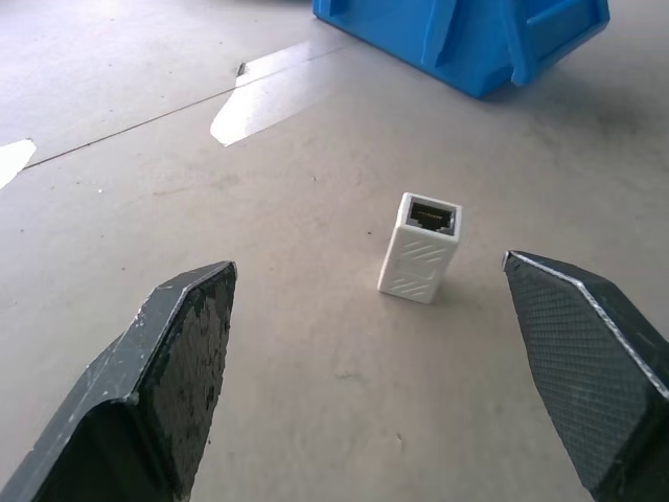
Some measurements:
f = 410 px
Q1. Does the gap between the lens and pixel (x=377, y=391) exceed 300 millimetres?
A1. No.

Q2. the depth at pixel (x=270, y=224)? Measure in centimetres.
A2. 16.6 centimetres.

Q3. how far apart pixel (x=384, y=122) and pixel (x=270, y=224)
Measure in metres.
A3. 0.093 metres.

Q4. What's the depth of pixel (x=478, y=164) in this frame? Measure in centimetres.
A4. 20.0 centimetres.

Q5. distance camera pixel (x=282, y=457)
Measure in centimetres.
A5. 11.1 centimetres.

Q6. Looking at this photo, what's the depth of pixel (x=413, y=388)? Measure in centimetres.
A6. 12.8 centimetres.

